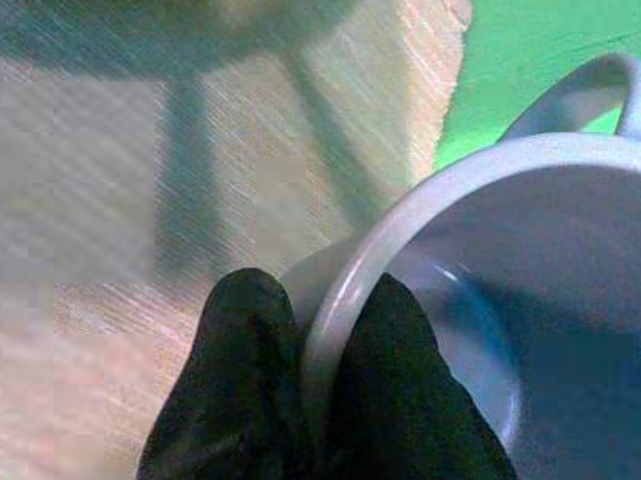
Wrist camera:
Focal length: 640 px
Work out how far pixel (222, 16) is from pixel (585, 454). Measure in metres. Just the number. 0.130
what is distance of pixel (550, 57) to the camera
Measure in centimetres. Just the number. 20.6
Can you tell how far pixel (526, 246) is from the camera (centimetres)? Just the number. 13.1
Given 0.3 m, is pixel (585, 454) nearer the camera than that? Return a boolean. True
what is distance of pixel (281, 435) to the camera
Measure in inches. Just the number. 2.4
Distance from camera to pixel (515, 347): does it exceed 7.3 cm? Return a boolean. True
